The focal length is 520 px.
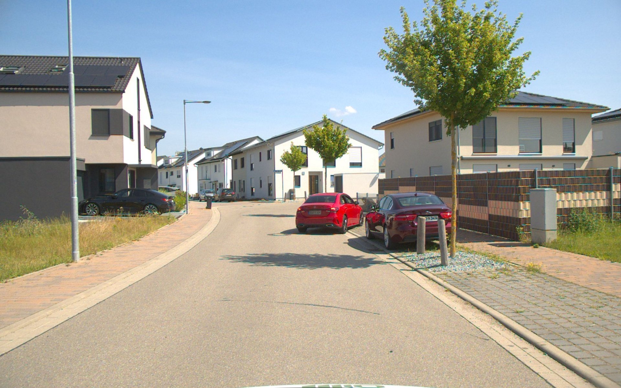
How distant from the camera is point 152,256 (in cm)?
1201

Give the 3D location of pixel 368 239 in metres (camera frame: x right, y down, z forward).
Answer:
(1.68, 1.47, 16.51)

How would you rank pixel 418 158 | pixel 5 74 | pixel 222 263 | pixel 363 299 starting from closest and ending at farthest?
pixel 363 299 < pixel 222 263 < pixel 5 74 < pixel 418 158

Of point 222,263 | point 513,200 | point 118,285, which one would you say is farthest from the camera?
point 513,200

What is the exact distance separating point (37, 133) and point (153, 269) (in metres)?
21.2

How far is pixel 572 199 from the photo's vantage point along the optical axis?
1455 cm

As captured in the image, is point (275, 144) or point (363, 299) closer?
point (363, 299)

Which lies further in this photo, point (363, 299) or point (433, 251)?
point (433, 251)

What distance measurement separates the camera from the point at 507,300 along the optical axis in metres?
7.13

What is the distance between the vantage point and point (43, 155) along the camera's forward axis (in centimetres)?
2734

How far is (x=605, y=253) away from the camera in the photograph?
10568 millimetres

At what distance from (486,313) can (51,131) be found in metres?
26.6

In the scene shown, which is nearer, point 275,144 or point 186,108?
point 186,108

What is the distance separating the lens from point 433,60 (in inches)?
408

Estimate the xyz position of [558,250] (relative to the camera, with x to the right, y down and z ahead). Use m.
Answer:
(5.44, 1.27, 11.73)

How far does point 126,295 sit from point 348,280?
143 inches

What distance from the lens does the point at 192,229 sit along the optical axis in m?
20.1

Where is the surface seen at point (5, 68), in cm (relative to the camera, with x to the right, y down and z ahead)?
(-1791, -675, 3020)

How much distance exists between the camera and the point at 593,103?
3338cm

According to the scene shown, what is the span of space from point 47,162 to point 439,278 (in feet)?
72.3

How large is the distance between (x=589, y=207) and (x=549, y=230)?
97.8 inches

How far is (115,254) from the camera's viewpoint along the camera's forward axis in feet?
41.0

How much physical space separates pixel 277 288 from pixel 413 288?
219cm
